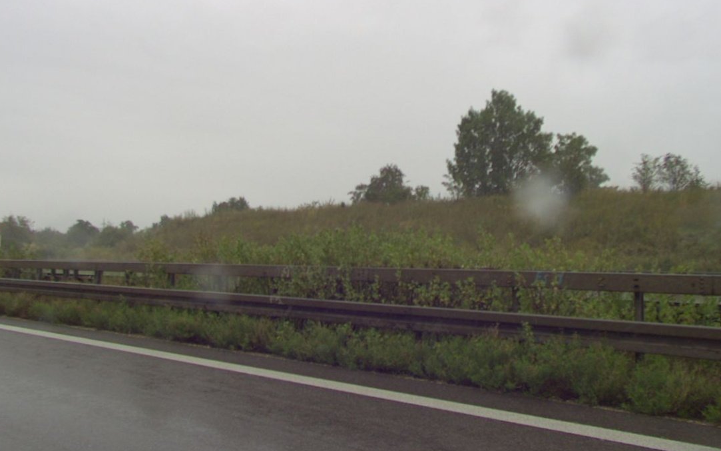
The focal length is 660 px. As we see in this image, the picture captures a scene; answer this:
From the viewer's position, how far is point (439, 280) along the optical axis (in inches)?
306

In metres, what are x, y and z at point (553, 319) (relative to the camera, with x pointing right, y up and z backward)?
(1.94, -0.92, -6.75)

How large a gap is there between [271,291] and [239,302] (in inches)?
21.9

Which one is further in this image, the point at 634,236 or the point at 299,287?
the point at 634,236

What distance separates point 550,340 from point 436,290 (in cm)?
155

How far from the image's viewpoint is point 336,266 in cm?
934

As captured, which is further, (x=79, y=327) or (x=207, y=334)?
(x=79, y=327)

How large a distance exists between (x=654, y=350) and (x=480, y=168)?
51.4 meters

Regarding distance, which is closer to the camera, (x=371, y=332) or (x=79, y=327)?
(x=371, y=332)

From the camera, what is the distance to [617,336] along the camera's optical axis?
6421 millimetres

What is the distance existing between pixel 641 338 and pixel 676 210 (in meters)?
30.6

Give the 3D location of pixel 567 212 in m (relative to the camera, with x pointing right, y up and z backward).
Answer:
(11.59, 0.70, -37.75)

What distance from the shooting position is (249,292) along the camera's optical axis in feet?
35.2

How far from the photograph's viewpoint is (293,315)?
30.2ft

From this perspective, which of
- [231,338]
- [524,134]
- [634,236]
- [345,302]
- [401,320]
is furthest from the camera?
[524,134]

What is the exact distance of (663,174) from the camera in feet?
124

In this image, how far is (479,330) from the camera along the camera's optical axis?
7.33 metres

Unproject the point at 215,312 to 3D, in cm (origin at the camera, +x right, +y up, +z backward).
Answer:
(-233, -135, -1053)

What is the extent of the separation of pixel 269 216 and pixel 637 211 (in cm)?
3027

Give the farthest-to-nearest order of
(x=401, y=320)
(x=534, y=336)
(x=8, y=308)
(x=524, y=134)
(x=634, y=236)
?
(x=524, y=134)
(x=634, y=236)
(x=8, y=308)
(x=401, y=320)
(x=534, y=336)

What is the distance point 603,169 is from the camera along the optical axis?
6085 cm

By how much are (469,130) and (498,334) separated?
53.0m

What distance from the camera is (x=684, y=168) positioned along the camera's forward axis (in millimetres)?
37690
